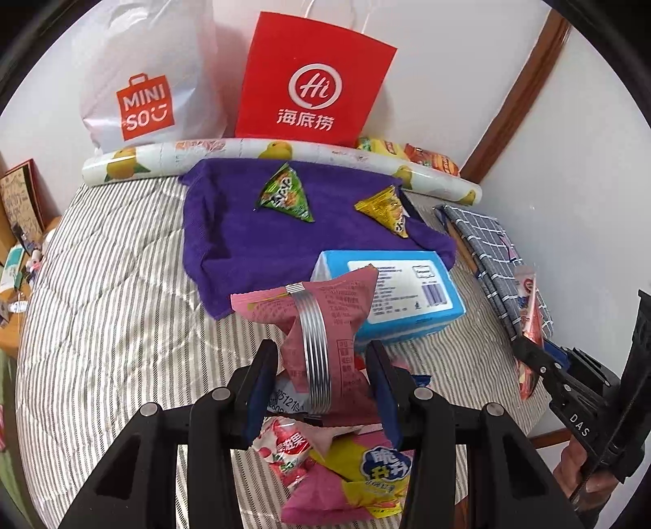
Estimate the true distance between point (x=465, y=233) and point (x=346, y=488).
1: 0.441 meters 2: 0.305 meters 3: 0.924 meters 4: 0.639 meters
1
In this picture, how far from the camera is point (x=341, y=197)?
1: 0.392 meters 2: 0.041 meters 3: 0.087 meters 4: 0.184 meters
1
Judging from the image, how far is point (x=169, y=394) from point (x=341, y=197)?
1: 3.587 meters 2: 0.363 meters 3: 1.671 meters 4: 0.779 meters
2
